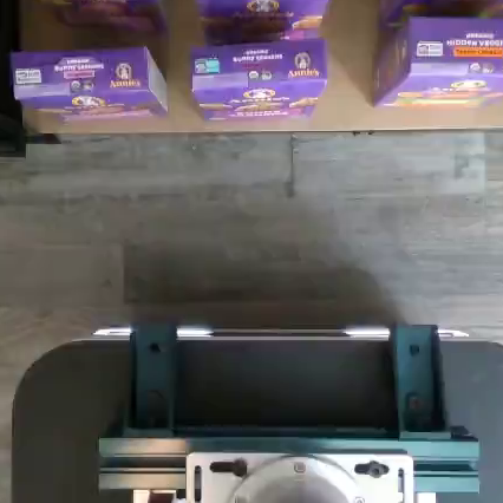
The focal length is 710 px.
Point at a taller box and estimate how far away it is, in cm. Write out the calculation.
Pixel: (250, 1)
Endpoints: (197, 2), (327, 2)
Span in the image = 327 - 197 = 130 px
Actual span ≈ 13.7 cm
Distance = focal length · actual span / span in the image = 710 · 13.7 / 130 = 74.8 cm
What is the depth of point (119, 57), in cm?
72.5
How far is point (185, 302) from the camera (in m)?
1.01
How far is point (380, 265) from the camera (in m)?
1.00
